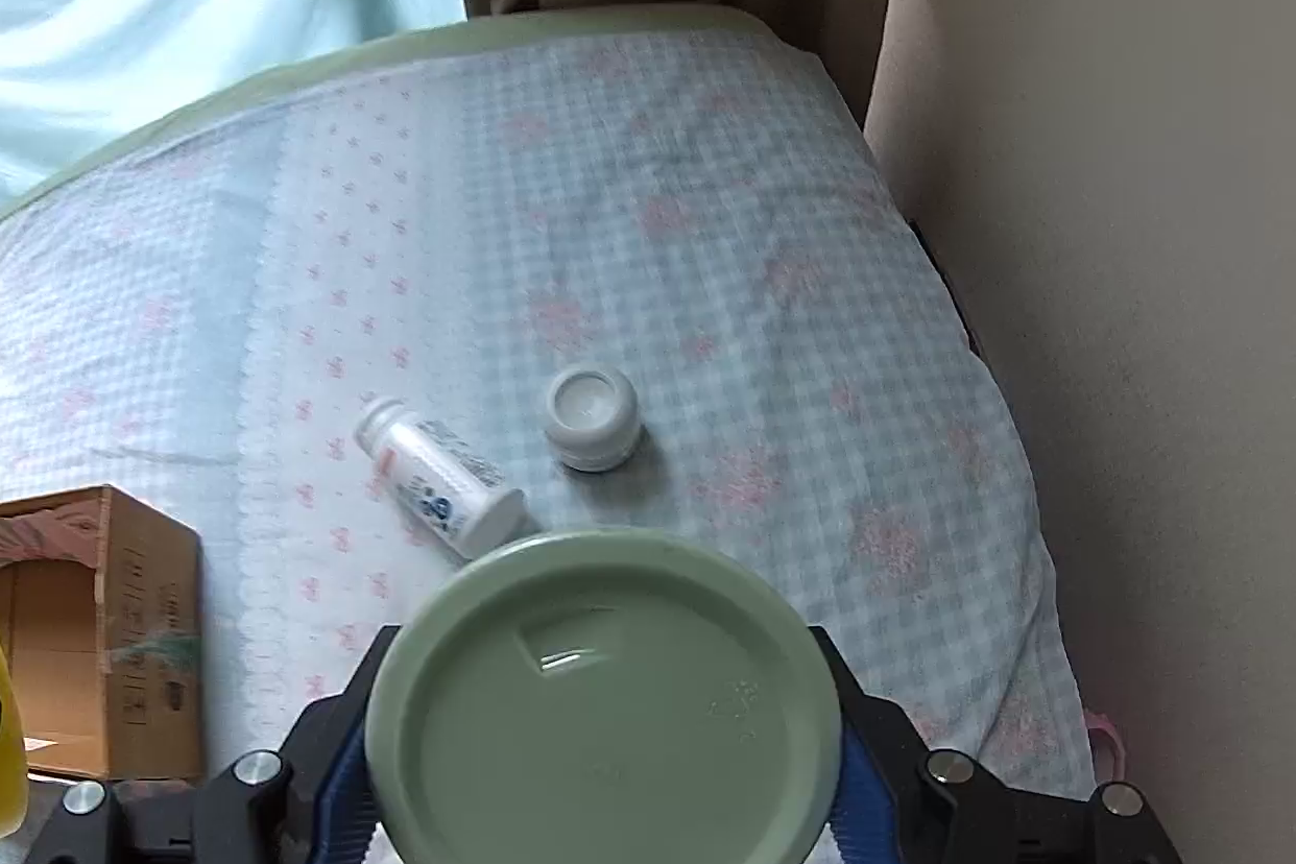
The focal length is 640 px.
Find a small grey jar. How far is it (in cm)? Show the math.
Location: (593, 420)
Opposite edges: (594, 368), (594, 474)
Apparent size = 474 - 368 = 106 px
Physical size ≈ 5.8 cm
Depth = focal length * physical size / apparent size = 640 * 5.8 / 106 = 35.0 cm
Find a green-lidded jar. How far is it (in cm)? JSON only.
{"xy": [598, 743], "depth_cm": 8.3}
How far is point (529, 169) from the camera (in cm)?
46.5
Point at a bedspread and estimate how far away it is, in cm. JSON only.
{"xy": [702, 232], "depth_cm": 43.2}
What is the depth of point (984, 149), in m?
0.486
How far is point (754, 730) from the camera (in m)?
0.083
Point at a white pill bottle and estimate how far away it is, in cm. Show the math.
Location: (447, 482)
Opposite edges: (409, 515), (468, 451)
Apparent size = sqrt((468 - 409)^2 + (515 - 451)^2) = 87 px
Physical size ≈ 4.9 cm
Depth = focal length * physical size / apparent size = 640 * 4.9 / 87 = 36.0 cm
